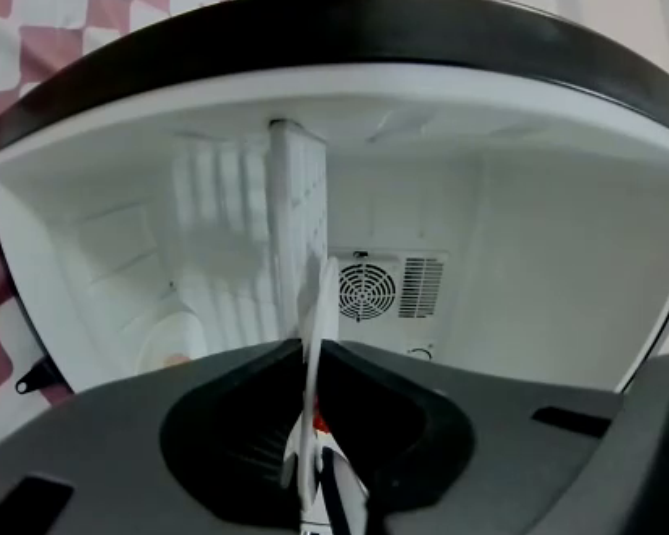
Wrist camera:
<question>Am I right that the spot at pixel 206,349 is closer to the camera than the spot at pixel 120,365, or not?</question>
<answer>No.</answer>
<question>Estimate the camera's range to the spot at pixel 222,291. Use centimeters. Digits only.</question>
<answer>32.3</answer>
<question>Estimate the camera's range to the spot at pixel 409,266. Use centimeters. Digits only.</question>
<answer>29.0</answer>
<question>Along the viewing direction, how far away is the spot at pixel 185,213 in centimeters? Digits only.</question>
<answer>27.1</answer>
<question>Is the spot at pixel 169,256 or is the spot at pixel 323,109 the farther one from the camera?</question>
<answer>spot at pixel 169,256</answer>
<question>How far is the spot at pixel 169,256 away from the spot at pixel 120,365 in centimeters? Digits only.</question>
<answer>14.2</answer>
